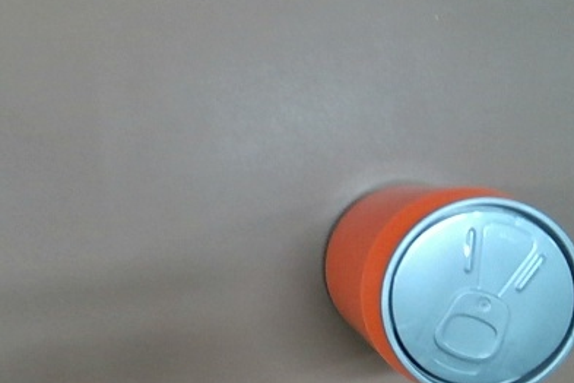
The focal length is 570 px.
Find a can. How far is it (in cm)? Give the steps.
Location: (459, 281)
Endpoints: (410, 378), (499, 192)
Apparent span = √((499 - 410)² + (378 - 192)²) = 206 px
True span ≈ 16.6 cm
Depth = focal length × true span / apparent span = 570 × 16.6 / 206 = 45.9 cm
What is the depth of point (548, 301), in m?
0.454
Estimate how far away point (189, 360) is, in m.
0.672
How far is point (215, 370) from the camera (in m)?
0.673
